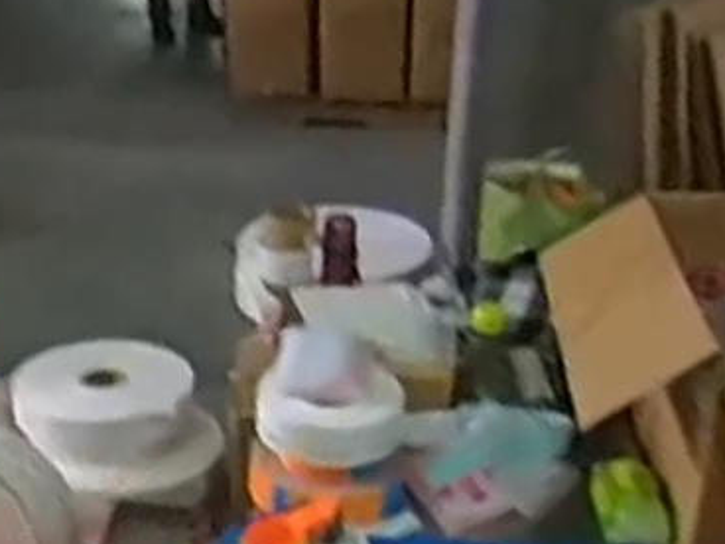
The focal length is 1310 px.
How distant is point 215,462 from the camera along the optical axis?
2.365 metres

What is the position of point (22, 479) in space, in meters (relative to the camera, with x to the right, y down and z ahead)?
(-0.563, 0.344, 2.113)

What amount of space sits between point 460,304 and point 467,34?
0.750 meters

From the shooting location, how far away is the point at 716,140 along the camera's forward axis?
97.83 inches

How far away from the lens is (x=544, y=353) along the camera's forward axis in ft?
6.921

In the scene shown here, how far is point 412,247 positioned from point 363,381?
104.5 centimetres

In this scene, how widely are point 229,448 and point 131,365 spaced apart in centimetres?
23.5

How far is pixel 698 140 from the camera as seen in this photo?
97.43 inches

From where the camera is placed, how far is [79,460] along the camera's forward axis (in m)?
2.376

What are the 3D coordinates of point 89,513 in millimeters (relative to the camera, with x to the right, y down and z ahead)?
(-454, 402, 2128)

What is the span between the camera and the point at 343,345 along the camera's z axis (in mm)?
1840

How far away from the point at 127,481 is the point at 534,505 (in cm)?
81.6

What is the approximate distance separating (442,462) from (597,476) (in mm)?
232

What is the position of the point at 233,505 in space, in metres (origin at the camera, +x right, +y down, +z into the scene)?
(-0.238, 0.431, 2.382)

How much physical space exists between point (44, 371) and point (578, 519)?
3.340 ft

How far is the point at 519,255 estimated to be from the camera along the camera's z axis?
7.479 feet

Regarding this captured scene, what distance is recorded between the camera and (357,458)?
1.826 metres

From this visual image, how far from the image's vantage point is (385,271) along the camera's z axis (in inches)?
117.78
